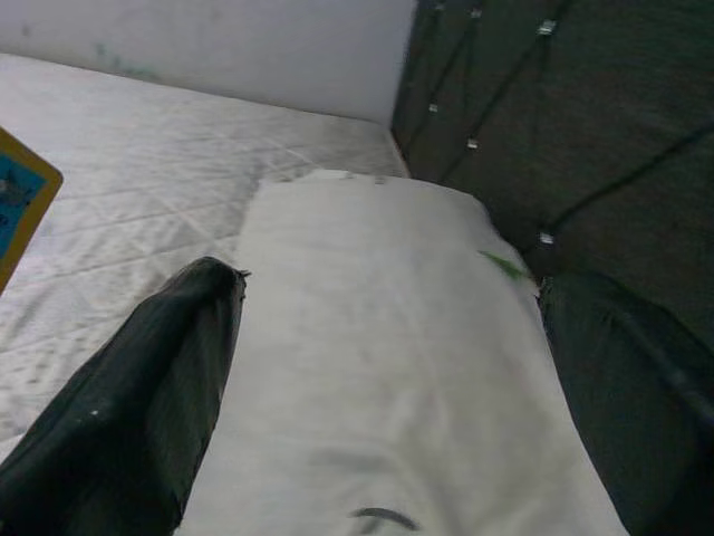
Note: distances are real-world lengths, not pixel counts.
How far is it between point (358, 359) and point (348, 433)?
57 mm

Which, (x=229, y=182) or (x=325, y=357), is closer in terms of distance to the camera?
(x=325, y=357)

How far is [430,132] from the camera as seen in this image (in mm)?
955

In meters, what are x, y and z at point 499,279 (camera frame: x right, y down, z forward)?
(0.125, 0.014, 0.401)

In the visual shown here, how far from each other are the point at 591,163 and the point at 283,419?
1.154 ft

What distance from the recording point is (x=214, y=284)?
3.31 inches

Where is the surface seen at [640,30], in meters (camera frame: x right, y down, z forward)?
(0.238, -0.196, 0.383)

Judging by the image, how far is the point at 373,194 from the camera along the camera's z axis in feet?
1.785

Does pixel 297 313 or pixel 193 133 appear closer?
pixel 297 313

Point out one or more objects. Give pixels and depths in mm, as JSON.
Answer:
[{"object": "pillow", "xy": [368, 369], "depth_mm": 302}]

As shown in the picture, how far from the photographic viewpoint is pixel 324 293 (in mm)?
373

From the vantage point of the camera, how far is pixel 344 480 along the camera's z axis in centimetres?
24.6

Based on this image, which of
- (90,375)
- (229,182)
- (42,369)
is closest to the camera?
(90,375)

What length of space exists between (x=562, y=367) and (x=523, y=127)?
525 millimetres

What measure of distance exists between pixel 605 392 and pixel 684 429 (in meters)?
0.017

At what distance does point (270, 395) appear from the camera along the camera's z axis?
29.8 centimetres

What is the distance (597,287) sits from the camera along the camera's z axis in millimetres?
85

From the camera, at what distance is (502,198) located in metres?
0.588
